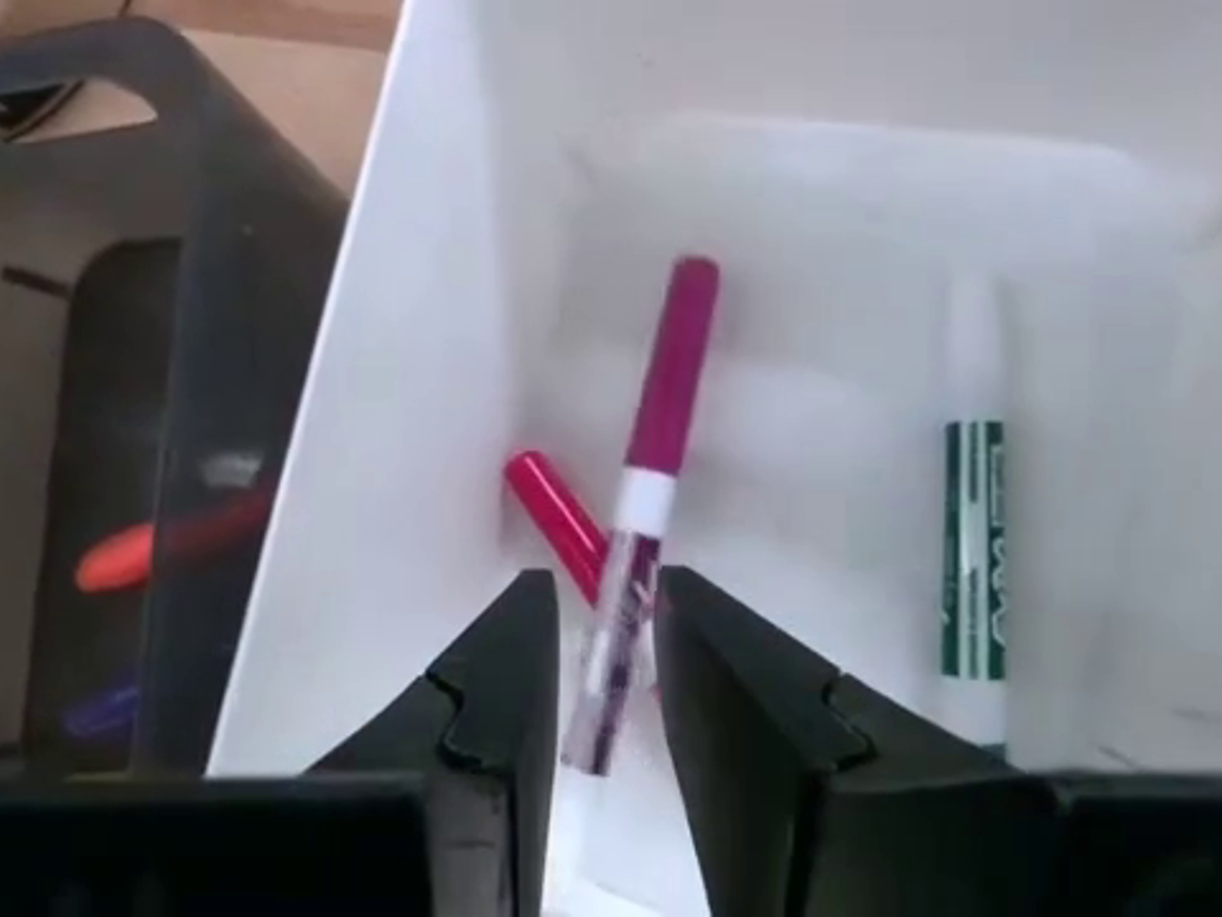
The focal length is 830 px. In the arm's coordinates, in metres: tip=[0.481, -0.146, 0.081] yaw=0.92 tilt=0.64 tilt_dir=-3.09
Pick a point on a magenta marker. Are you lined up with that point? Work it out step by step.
Magenta marker: pixel (645, 485)
Spot straight below the gripper: (739, 584)
Error right in the picture: about -0.015 m
Error up in the picture: about 0.020 m
Picture right, in the arm's axes = (cos(yaw), sin(yaw)) = (cos(0.92), sin(0.92)) = (0.606, 0.796)
Picture up, in the arm's axes = (-sin(yaw), cos(yaw)) = (-0.796, 0.606)
Move = error right * picture right + error up * picture up = -0.015 * (0.606, 0.796) + 0.020 * (-0.796, 0.606) = (-0.025, 0.000) m
New position = tip + move = (0.481, -0.146) + (-0.025, 0.000) = (0.456, -0.146) m
Length of the move = sqrt((-0.025)^2 + 0.000^2) = 0.025 m
Lined up (within 0.02 m)? 0.025 >= 0.02, so no
